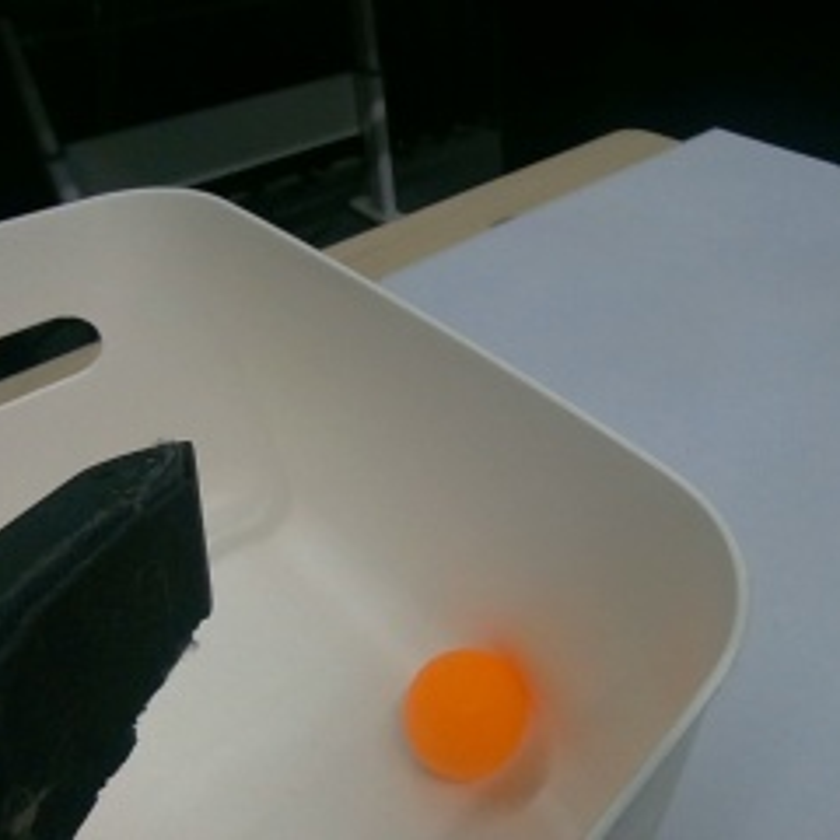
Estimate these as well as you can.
Set the gripper width for the ping-pong ball: how wide is it? About 4.0 centimetres.
Now find how far the white plastic bin near (439, 516) is from the ping-pong ball near (467, 705). About 6.2 centimetres.
what is distance of the ping-pong ball to the camera About 24.5 centimetres.
